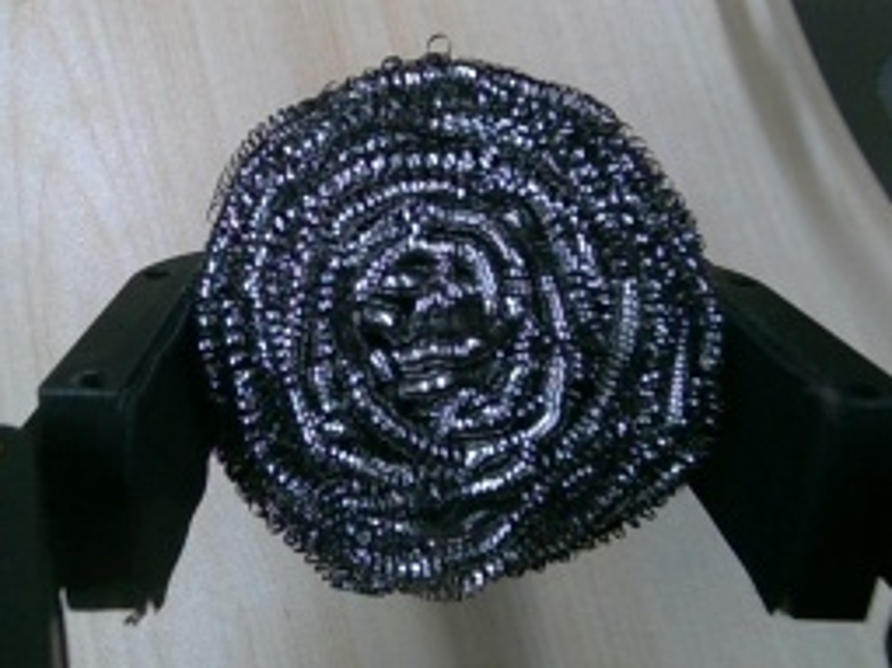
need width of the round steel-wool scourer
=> 1.8 inches
